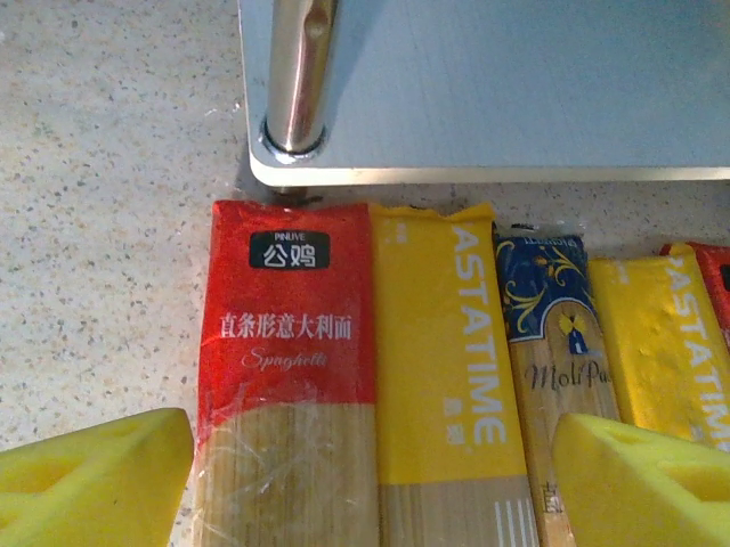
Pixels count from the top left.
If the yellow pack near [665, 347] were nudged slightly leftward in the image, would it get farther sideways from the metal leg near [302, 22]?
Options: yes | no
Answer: no
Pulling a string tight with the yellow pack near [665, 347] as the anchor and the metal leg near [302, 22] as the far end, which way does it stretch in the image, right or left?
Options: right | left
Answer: left
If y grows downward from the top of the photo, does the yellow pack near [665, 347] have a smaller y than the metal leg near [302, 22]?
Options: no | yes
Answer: no
